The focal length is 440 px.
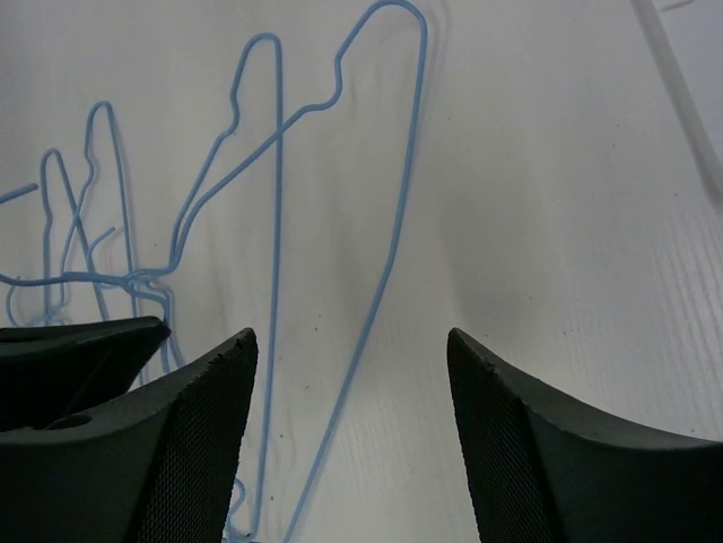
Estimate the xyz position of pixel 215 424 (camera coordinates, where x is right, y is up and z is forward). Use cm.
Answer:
(-3.5, -3.5, 10.4)

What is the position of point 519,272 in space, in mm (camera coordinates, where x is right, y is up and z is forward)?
(90, 2, 252)

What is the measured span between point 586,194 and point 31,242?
56.0 cm

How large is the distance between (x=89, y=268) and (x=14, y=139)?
0.696 feet

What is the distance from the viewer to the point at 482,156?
26.1 cm

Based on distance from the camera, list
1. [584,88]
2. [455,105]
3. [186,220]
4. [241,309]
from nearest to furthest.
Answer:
[584,88]
[455,105]
[241,309]
[186,220]

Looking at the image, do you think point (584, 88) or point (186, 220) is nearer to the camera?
point (584, 88)

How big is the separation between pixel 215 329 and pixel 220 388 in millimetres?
271

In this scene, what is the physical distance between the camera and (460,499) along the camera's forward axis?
10.64 inches

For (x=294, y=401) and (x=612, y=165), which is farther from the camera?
(x=294, y=401)

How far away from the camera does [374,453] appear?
0.975 ft

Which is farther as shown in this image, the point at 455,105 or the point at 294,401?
the point at 294,401

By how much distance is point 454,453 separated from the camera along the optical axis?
27.2 centimetres

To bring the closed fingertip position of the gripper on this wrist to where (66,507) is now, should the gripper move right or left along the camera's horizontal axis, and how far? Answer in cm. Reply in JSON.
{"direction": "left", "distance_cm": 3.4}

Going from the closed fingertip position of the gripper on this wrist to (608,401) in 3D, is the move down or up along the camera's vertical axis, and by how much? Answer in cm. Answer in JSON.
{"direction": "down", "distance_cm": 4.6}

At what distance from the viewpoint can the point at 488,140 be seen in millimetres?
259

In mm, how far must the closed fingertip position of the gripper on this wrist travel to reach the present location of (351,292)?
155

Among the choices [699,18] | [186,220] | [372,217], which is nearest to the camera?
[699,18]

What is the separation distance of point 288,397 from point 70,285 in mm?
295

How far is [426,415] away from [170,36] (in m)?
0.380

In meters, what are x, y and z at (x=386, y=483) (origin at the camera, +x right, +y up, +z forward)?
(0.017, -0.139, 0.294)

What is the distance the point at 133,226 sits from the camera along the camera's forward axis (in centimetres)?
41.1

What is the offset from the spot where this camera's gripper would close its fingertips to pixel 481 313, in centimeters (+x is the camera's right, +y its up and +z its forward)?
(7.5, -0.3, 11.4)

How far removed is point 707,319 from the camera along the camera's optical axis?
212 mm

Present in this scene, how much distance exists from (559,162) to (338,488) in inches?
10.07

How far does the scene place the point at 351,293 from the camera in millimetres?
304

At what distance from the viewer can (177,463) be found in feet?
0.268
